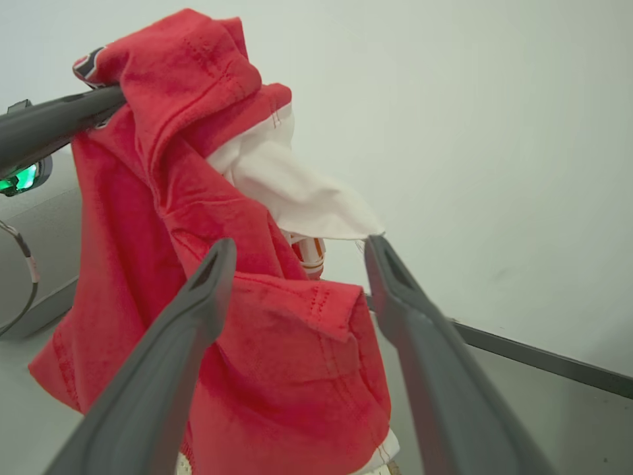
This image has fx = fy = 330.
**Is the surface at [265, 168] less than 30 cm out from the lens?
(1) Yes
(2) No**
1

**depth from camera for the surface at [90, 185]
(1) 13.1 cm
(2) 5.8 cm
(3) 8.7 cm
(4) 3.9 cm**
1

**What distance separates the surface at [107, 135] from the surface at [154, 185]?
(1) 2.9 cm
(2) 4.4 cm
(3) 9.6 cm
(4) 6.5 cm**
1

**In this picture, how far from the camera is the surface at [306, 294]?
(1) 13.4 cm
(2) 7.2 cm**
1

